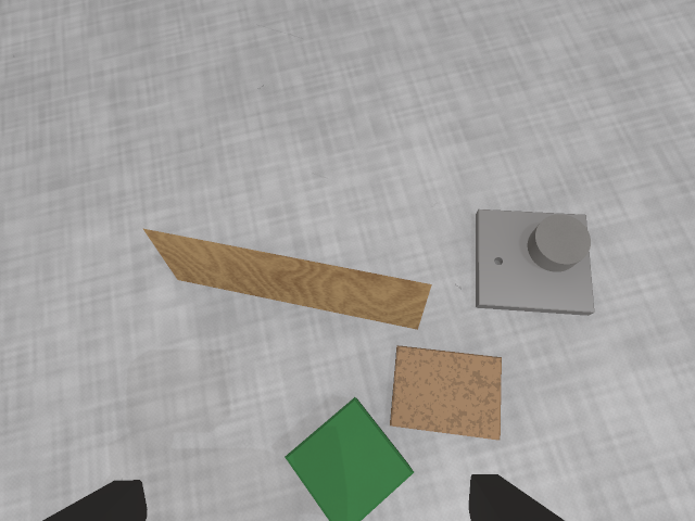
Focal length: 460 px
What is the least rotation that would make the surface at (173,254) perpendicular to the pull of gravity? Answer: approximately 77 deg
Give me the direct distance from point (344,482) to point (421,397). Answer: approximately 6.4 centimetres
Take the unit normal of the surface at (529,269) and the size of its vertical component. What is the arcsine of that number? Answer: approximately 90 deg
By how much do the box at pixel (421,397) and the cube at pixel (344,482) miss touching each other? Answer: approximately 0.5 centimetres
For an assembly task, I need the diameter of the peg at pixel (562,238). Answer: approximately 3.0 centimetres
